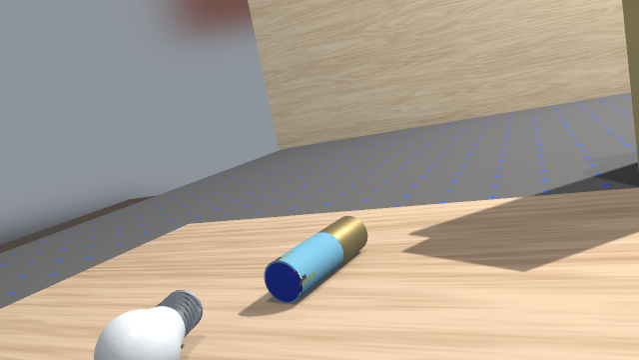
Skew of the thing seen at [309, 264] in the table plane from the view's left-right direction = 59°
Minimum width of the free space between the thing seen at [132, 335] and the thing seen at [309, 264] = 3.5 centimeters
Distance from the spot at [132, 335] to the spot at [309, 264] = 8.8 centimeters
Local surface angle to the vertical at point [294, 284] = 0°
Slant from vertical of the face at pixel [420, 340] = 90°
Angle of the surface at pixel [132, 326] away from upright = 59°
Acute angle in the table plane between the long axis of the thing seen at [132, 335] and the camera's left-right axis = 78°
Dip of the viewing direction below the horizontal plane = 9°
